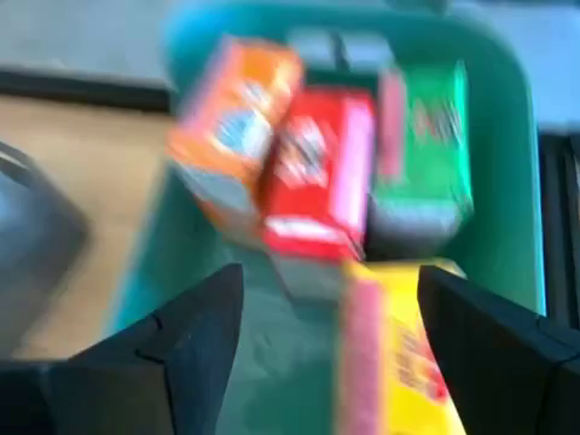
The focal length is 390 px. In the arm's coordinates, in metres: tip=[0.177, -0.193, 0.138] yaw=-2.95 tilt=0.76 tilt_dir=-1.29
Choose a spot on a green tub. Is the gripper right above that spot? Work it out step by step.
Green tub: at (279, 400)
Spot straight below the gripper: (332, 338)
Offset right in the image ≈ -0.034 m
Offset up in the image ≈ -0.036 m
Image right, in the arm's axes = (cos(yaw), sin(yaw)) = (cos(-2.95), sin(-2.95)) = (-0.982, -0.190)
Image up, in the arm's axes = (-sin(yaw), cos(yaw)) = (0.190, -0.982)
Move = offset right × image right + offset up × image up = -0.034 × (-0.982, -0.190) + (-0.036) × (0.190, -0.982) = (0.027, 0.042) m
New position = tip + move = (0.177, -0.193) + (0.027, 0.042) = (0.204, -0.151) m
Distance to move = √(0.027² + 0.042²) = 0.050 m
Lined up (within 0.02 m)? 0.050 ≥ 0.02, so no
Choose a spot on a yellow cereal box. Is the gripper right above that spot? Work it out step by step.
Yellow cereal box: at (389, 336)
Spot straight below the gripper: (332, 338)
Offset right in the image ≈ 0.019 m
Offset up in the image ≈ -0.010 m
Image right, in the arm's axes = (cos(yaw), sin(yaw)) = (cos(-2.95), sin(-2.95)) = (-0.982, -0.190)
Image up, in the arm's axes = (-sin(yaw), cos(yaw)) = (0.190, -0.982)
Move = offset right × image right + offset up × image up = 0.019 × (-0.982, -0.190) + (-0.010) × (0.190, -0.982) = (-0.021, 0.006) m
New position = tip + move = (0.177, -0.193) + (-0.021, 0.006) = (0.156, -0.187) m
Distance to move = √((-0.021)² + 0.006²) = 0.022 m
Lined up (within 0.02 m)? 0.022 ≥ 0.02, so no
